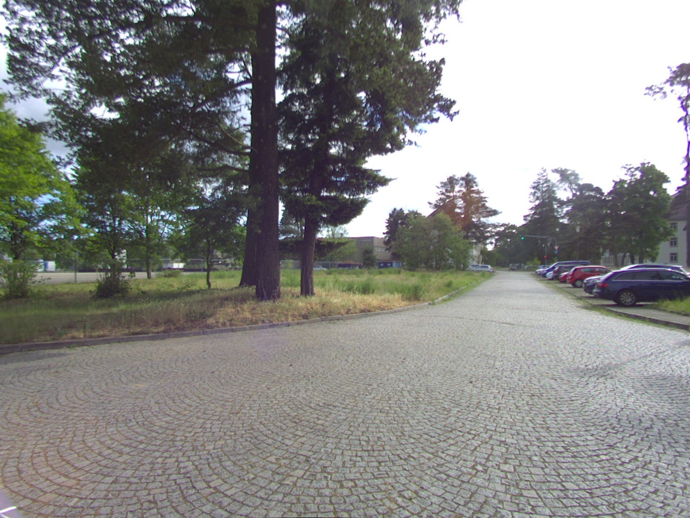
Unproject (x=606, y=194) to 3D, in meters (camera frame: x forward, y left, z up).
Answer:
(69.47, -40.02, 9.70)

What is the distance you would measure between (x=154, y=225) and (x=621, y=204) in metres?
68.9

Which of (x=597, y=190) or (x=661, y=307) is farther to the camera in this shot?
(x=597, y=190)

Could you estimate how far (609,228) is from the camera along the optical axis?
67.3m

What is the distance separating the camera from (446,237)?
2950 inches

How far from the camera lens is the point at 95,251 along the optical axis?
27.2 metres

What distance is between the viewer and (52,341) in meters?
8.61

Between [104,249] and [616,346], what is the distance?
32.9 metres

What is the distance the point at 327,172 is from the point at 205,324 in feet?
21.8

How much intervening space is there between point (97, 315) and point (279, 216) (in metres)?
5.85

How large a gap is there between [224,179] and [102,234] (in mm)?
15445

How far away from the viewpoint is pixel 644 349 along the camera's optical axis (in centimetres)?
803

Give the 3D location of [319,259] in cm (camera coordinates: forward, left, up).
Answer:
(1569, 95, 0)

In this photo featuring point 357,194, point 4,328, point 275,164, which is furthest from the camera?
point 357,194

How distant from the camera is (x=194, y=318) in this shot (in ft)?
34.8

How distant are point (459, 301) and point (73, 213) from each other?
21891 millimetres

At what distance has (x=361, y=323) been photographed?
467 inches

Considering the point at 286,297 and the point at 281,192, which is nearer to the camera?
the point at 281,192

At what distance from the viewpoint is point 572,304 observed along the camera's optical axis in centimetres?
1804

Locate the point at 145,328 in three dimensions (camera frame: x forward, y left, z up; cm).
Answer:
(959, 459, -155)

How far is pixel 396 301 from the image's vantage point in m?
16.5

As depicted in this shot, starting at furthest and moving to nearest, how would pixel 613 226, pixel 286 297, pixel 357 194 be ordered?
1. pixel 613 226
2. pixel 357 194
3. pixel 286 297

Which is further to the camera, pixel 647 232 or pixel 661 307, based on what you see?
pixel 647 232
